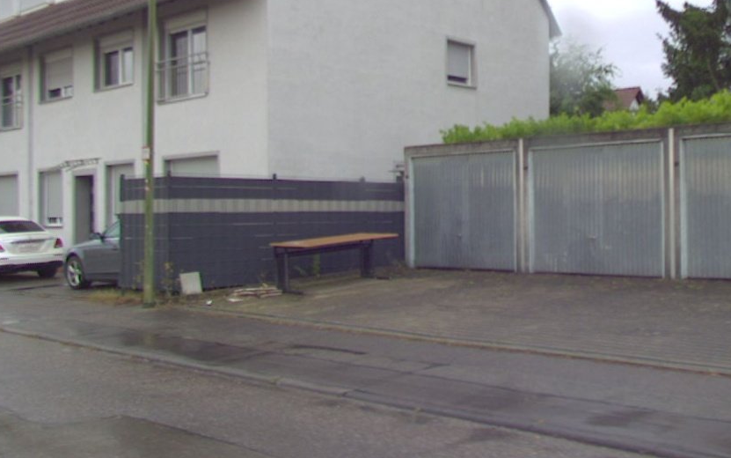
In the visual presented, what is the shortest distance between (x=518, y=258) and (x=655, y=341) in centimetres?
671

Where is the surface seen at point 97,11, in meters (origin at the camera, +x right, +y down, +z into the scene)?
(-6.31, -5.08, 22.06)

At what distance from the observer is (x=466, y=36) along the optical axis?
22118 millimetres

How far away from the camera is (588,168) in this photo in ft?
47.4

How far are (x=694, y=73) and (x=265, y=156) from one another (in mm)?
21098

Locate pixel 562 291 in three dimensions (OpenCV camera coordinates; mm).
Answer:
(2957, 927, 12927)

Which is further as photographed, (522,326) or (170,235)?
(170,235)

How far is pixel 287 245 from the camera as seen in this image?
49.2ft

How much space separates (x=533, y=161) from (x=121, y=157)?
1128 centimetres

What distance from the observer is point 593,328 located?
9930 mm

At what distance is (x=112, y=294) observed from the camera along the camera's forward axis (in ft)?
51.5

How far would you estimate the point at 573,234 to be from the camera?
14.7m

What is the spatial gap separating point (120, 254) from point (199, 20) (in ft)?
19.4

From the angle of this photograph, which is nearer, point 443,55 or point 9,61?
point 443,55

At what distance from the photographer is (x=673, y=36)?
33.8m

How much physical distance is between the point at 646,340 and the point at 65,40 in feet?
65.3

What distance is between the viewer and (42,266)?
2106cm

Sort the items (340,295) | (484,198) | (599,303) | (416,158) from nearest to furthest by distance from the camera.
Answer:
(599,303) → (340,295) → (484,198) → (416,158)

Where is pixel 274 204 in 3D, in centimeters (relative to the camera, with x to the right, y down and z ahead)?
(-154, -42, 1563)

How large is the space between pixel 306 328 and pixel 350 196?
561 cm

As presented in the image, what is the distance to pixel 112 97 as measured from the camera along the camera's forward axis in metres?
22.7

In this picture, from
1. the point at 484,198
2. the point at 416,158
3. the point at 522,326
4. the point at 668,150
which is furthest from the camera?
the point at 416,158

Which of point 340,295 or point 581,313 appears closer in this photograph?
point 581,313
